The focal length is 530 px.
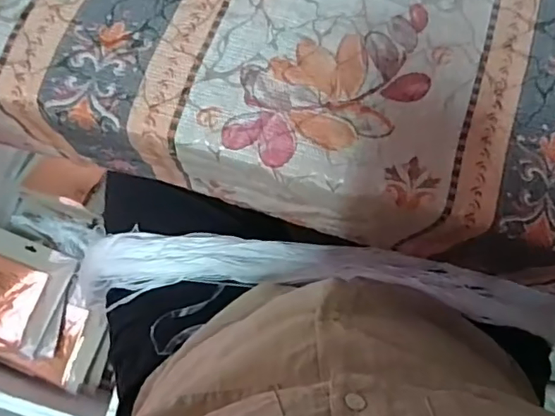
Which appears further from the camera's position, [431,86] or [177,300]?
[177,300]

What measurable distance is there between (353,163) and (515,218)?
4.43 inches

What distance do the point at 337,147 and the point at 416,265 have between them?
8.54 inches

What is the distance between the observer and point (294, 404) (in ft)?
0.854

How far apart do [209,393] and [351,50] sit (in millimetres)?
251

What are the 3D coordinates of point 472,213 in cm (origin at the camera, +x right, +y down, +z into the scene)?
(12.9, 0.4, 35.0)

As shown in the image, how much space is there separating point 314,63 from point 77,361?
2.164 ft

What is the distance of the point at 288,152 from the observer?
355 millimetres

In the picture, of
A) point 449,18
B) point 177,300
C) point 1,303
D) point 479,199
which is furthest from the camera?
point 1,303

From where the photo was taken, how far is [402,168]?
0.354 m

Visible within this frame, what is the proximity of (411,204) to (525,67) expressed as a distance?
0.446 feet

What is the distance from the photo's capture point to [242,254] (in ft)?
1.699

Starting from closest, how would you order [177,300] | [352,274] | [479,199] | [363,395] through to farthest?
[363,395] < [479,199] < [352,274] < [177,300]

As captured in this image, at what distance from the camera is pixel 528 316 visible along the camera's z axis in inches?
19.91

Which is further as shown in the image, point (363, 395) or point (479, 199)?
point (479, 199)

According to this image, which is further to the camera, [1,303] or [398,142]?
[1,303]

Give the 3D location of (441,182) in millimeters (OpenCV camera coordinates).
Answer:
(109, -17, 352)

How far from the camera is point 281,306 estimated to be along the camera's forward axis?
0.403 m

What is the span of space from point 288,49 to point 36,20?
0.175m

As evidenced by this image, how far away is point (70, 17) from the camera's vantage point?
1.227 ft

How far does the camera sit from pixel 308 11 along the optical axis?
15.22 inches

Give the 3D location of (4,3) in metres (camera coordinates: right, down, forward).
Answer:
(-0.190, -0.143, 0.373)

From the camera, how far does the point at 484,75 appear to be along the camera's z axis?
1.243 feet
